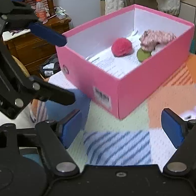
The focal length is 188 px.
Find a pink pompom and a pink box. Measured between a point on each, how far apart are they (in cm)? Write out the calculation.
Pink pompom: at (122, 47), depth ~ 50.1 cm
Pink box: at (123, 87), depth ~ 30.6 cm
Offset in the image plane ~ 9.2 cm
Depth offset = 50.1 - 30.6 = 19.5 cm
Straight-line distance = sqrt(offset in the image plane**2 + depth offset**2) = sqrt(9.2**2 + 19.5**2) = 21.6 cm
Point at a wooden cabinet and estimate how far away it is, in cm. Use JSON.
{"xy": [33, 47], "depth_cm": 109.9}
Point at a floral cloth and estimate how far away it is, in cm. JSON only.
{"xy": [156, 38], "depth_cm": 42.8}
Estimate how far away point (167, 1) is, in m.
1.254
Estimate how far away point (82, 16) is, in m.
1.608
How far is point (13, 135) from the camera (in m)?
0.072
